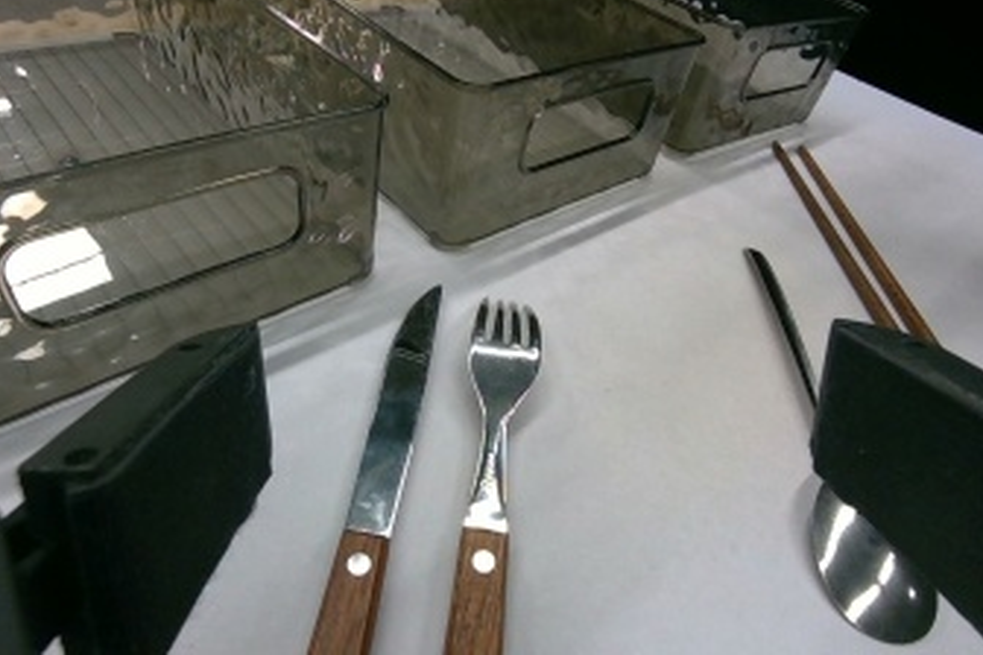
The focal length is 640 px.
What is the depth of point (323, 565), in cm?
17.1
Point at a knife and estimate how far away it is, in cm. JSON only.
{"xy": [337, 618], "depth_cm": 15.5}
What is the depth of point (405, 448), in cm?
19.8
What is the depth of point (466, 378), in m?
0.23
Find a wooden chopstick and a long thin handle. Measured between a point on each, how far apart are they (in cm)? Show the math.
Wooden chopstick: pixel (817, 214), depth: about 35.1 cm
Long thin handle: pixel (346, 580), depth: about 16.2 cm
Gap in the image plane: about 24.9 cm
Depth gap = 35.1 - 16.2 = 18.9 cm
Distance = sqrt(gap in the image plane^2 + depth gap^2) = sqrt(24.9^2 + 18.9^2) = 31.3 cm
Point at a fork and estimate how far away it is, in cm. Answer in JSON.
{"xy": [507, 340], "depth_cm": 22.9}
